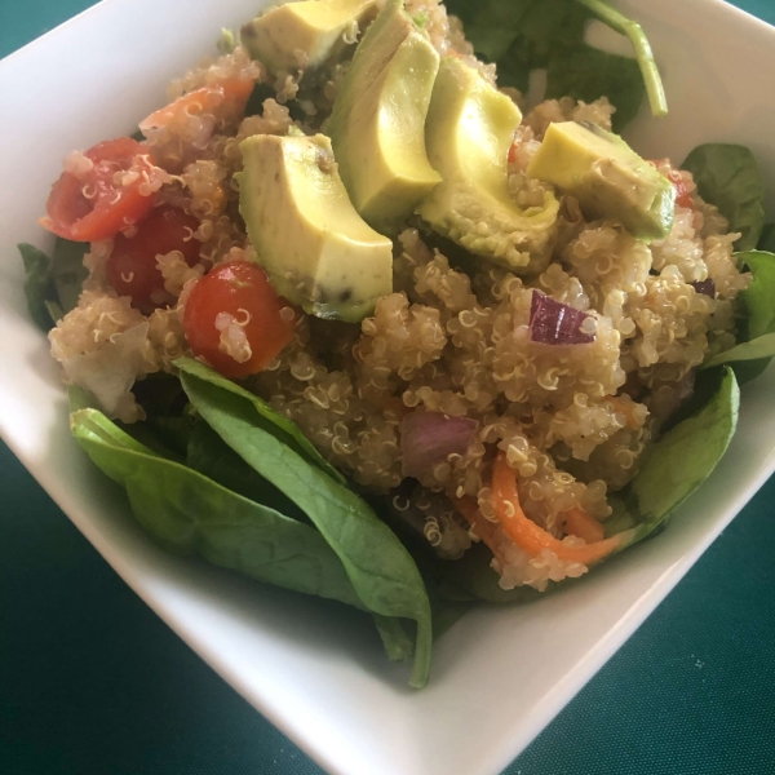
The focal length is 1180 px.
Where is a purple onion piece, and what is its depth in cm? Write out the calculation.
Location: (432, 439)
Opposite edges: (402, 455), (474, 420)
Apparent span = √((474 - 402)² + (455 - 420)²) = 80 px
True span ≈ 1.6 cm
Depth = focal length · true span / apparent span = 1180 · 1.6 / 80 = 23.6 cm
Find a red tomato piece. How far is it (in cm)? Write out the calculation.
Location: (103, 193)
Opposite edges: (54, 233), (149, 155)
Apparent span = √((149 - 54)² + (233 - 155)²) = 123 px
True span ≈ 2.7 cm
Depth = focal length · true span / apparent span = 1180 · 2.7 / 123 = 25.9 cm
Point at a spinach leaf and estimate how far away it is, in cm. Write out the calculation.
Location: (322, 505)
Opposite edges: (187, 361), (430, 647)
Apparent span = √((430 - 187)² + (647 - 361)²) = 375 px
True span ≈ 7.1 cm
Depth = focal length · true span / apparent span = 1180 · 7.1 / 375 = 22.3 cm
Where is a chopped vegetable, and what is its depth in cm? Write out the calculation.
Location: (532, 530)
Opposite edges: (492, 491), (597, 561)
Apparent span = √((597 - 492)² + (561 - 491)²) = 126 px
True span ≈ 2.4 cm
Depth = focal length · true span / apparent span = 1180 · 2.4 / 126 = 22.5 cm
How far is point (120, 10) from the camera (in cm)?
28.9
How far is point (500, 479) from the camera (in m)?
0.228
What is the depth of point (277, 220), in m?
0.231
